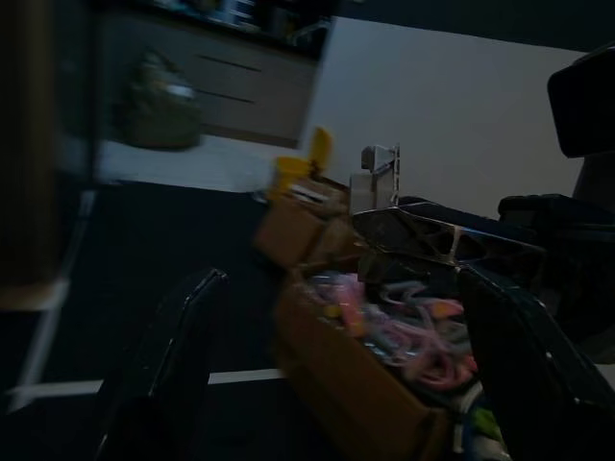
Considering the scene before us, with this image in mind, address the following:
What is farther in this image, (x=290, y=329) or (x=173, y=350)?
(x=290, y=329)

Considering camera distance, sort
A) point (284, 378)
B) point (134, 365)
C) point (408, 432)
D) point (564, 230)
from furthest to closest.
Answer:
point (284, 378)
point (408, 432)
point (564, 230)
point (134, 365)

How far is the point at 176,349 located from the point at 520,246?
10.8 centimetres

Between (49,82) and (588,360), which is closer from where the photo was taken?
(588,360)

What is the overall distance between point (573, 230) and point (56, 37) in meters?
1.140

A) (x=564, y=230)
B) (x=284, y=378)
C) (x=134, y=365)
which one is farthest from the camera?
(x=284, y=378)

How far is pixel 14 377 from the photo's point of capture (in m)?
0.857

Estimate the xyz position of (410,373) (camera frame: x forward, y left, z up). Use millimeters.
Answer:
(857, -218, -321)

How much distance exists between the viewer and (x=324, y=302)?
3.086ft

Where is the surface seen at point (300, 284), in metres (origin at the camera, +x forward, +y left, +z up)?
(0.994, 0.030, -0.145)

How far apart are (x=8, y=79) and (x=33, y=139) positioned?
0.443 feet

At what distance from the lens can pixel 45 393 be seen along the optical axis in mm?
847

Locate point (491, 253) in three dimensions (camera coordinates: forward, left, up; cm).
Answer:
(12.5, -5.8, -0.8)

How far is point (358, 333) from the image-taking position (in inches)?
35.31

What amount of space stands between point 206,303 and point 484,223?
9.0 cm

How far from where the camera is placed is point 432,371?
870 millimetres

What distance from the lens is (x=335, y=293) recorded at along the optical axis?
0.942 metres

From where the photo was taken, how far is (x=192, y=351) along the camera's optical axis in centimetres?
7.7

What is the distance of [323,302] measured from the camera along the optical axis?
0.940 m

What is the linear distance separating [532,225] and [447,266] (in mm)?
35

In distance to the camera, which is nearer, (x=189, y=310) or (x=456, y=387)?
(x=189, y=310)

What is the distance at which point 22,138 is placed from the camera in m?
0.911

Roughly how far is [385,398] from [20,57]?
1.097 metres
